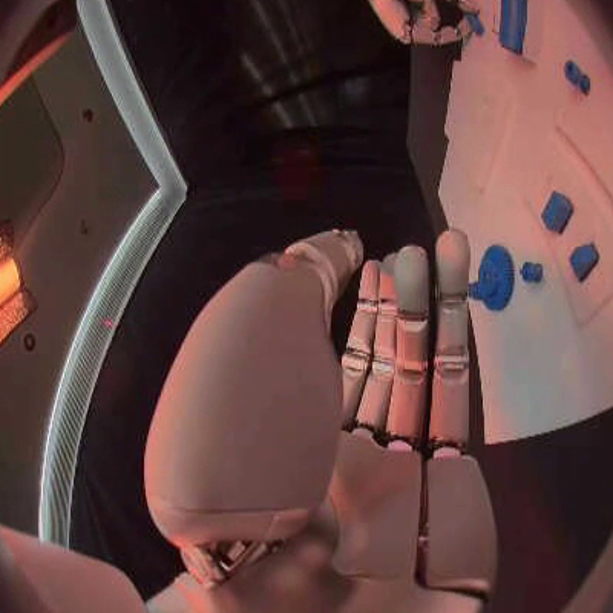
Input: Hey, which is nearer the camera, the spot at 173,169 or the spot at 262,198? Answer in JSON.
Output: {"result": "spot at 262,198"}
Input: Depth reading at the spot at 129,259 (cm)? Roughly is fine. Answer in JSON.
Output: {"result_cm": 108}
Input: Give me the depth of the spot at 213,195. (in cm) Roughly is fine. Answer in JSON.
Output: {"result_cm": 127}
Input: Say the depth of the spot at 134,284. (in cm) Roughly is fine. Answer in JSON.
Output: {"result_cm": 109}
